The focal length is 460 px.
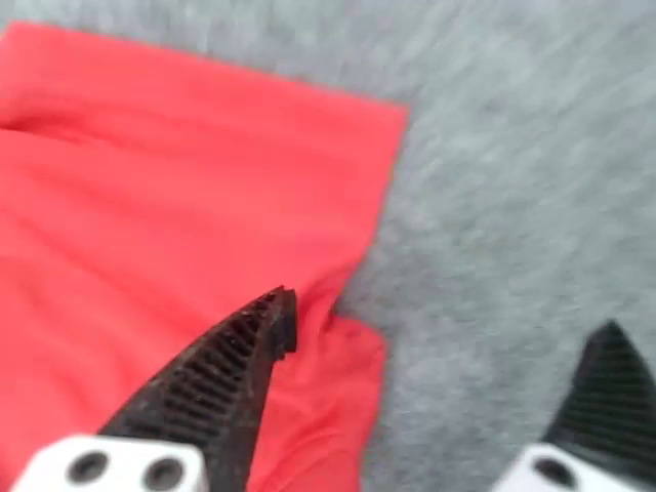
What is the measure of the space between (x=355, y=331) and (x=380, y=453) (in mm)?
59

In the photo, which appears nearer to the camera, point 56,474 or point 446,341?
point 56,474

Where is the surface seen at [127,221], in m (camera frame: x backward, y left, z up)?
(-0.142, 0.064, 0.007)

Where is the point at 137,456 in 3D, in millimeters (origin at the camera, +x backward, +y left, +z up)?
(-72, 31, -33)

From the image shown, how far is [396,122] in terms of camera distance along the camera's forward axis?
13.7 centimetres

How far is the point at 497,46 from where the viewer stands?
13.0 cm

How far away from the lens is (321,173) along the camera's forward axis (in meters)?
0.141

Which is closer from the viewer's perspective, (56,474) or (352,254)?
(56,474)

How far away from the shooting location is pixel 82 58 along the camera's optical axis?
0.127m

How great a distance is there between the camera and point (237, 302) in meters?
0.151

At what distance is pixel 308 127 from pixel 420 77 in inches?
1.39

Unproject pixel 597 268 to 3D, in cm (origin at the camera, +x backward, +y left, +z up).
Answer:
(-15.7, -8.8, -0.7)

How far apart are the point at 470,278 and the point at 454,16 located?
0.264 feet

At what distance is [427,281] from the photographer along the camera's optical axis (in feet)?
0.515

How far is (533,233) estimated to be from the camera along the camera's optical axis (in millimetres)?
152

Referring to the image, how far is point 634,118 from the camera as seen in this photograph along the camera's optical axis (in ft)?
0.456

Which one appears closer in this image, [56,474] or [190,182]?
[56,474]

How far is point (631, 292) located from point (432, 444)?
0.302ft

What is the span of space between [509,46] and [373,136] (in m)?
0.045

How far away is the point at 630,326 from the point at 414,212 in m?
0.091

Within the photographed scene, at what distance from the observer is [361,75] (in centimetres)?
13.1
